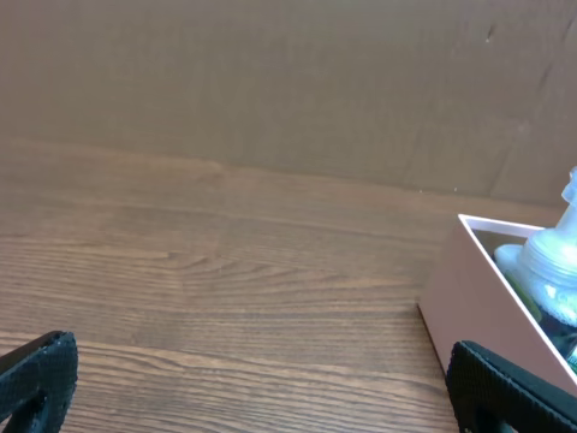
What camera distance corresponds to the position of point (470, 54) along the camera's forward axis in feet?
1.76

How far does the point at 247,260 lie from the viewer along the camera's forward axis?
40.3cm

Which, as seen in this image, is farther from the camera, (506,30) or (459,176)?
(459,176)

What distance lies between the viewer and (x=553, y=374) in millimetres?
210

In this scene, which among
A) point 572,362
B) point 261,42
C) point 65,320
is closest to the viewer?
point 65,320

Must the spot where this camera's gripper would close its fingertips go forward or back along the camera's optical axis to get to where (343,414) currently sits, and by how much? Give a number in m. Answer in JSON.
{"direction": "forward", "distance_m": 0.177}

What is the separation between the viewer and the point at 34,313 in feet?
0.97

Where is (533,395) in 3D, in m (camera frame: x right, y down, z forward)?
(0.042, 0.031, 0.070)

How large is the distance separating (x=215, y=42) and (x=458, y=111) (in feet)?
1.17

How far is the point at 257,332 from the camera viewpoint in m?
0.32

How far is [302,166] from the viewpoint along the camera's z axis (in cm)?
61.6

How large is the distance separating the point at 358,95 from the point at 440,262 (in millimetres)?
298

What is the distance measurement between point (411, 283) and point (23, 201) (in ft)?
1.45

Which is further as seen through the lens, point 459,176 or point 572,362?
point 459,176

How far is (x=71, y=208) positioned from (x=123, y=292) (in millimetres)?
161

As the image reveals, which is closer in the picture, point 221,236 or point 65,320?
point 65,320

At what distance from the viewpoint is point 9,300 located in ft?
0.99

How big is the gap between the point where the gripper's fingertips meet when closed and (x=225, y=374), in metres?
0.21

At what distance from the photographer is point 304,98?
0.56 m

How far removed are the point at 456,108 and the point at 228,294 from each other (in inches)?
16.98

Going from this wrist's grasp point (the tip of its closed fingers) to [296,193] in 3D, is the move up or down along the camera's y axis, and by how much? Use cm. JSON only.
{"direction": "up", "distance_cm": 6.7}

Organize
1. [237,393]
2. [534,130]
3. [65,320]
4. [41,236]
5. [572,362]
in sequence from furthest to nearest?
[534,130] → [41,236] → [572,362] → [65,320] → [237,393]

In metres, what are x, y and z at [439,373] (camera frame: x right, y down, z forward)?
(0.120, 0.126, 0.319)

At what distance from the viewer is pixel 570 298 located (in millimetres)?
257

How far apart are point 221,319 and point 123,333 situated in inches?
3.12

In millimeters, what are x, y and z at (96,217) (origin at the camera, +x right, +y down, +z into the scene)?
(-216, 1, 424)

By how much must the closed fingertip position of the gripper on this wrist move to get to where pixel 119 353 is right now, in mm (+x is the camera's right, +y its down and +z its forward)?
(-117, 67, 184)
